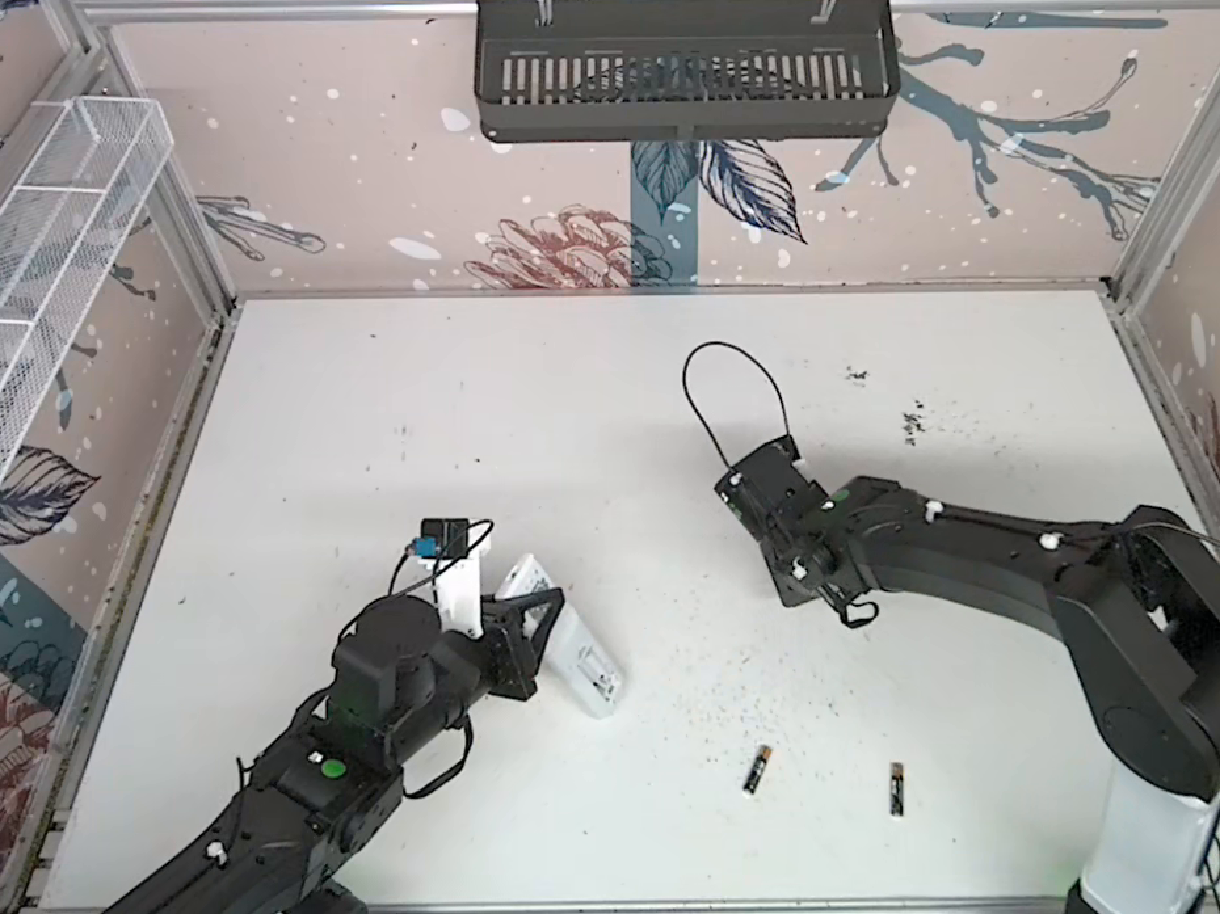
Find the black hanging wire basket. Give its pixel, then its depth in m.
(554, 71), 0.979 m
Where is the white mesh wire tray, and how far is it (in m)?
(11, 297), 0.818 m
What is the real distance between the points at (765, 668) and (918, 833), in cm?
19.0
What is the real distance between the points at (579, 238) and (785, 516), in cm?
59.6
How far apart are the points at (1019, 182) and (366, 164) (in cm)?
79.7
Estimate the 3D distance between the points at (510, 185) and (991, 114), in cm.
57.5
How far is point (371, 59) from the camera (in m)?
1.05
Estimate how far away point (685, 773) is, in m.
0.85
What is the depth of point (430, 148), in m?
1.15
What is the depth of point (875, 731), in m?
0.88
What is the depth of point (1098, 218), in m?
1.22
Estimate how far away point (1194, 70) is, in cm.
105.0
